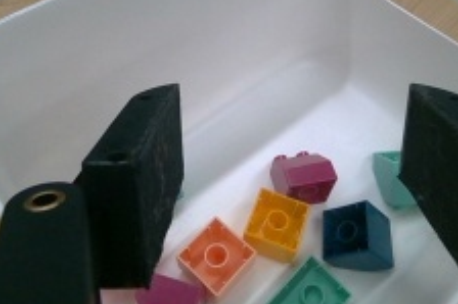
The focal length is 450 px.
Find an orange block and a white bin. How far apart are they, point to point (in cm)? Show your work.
Orange block: at (217, 256), depth ≈ 24.7 cm
White bin: at (250, 17), depth ≈ 29.8 cm
Difference in the image plane ≈ 14.3 cm
Depth difference = 29.8 − 24.7 = 5.1 cm
Distance = √(difference in the image plane² + depth difference²) = √(14.3² + 5.1²) = 15.2 cm
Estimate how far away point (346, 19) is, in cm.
33.6
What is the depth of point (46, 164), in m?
0.228
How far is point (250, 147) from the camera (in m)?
0.315
